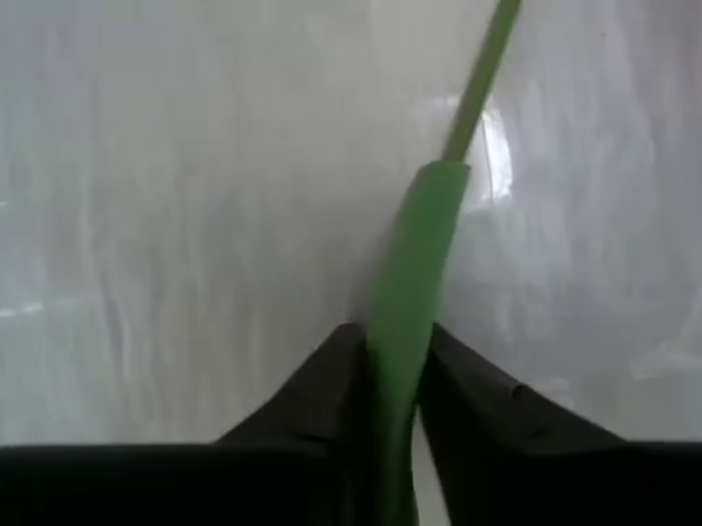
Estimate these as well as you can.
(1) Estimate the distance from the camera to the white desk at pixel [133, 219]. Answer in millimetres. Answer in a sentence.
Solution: Seen from the camera, the white desk at pixel [133, 219] lies at a depth of 104 mm.
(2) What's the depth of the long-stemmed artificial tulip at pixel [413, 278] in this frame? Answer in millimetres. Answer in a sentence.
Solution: Measured from the camera, the long-stemmed artificial tulip at pixel [413, 278] is 93 mm away.
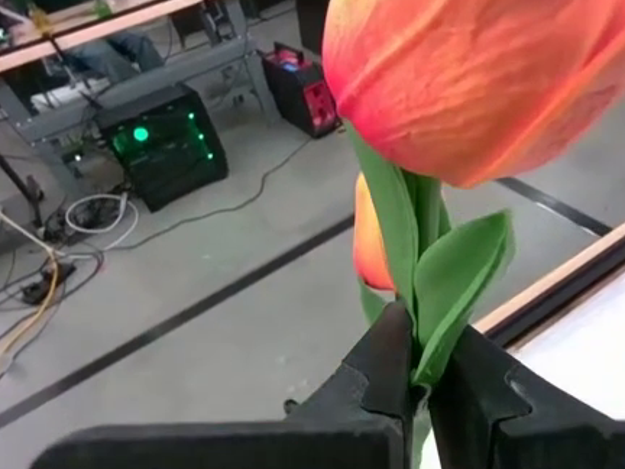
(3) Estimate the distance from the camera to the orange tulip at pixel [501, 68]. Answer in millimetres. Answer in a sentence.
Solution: Seen from the camera, the orange tulip at pixel [501, 68] lies at a depth of 64 mm.
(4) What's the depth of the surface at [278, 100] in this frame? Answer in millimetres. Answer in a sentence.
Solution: Measured from the camera, the surface at [278, 100] is 2883 mm away.
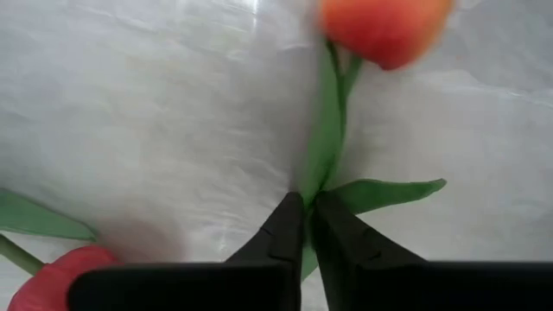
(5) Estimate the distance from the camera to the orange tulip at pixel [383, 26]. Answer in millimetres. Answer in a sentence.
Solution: Seen from the camera, the orange tulip at pixel [383, 26] lies at a depth of 81 mm.
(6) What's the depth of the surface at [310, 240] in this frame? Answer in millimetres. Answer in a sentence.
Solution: Measured from the camera, the surface at [310, 240] is 95 mm away.
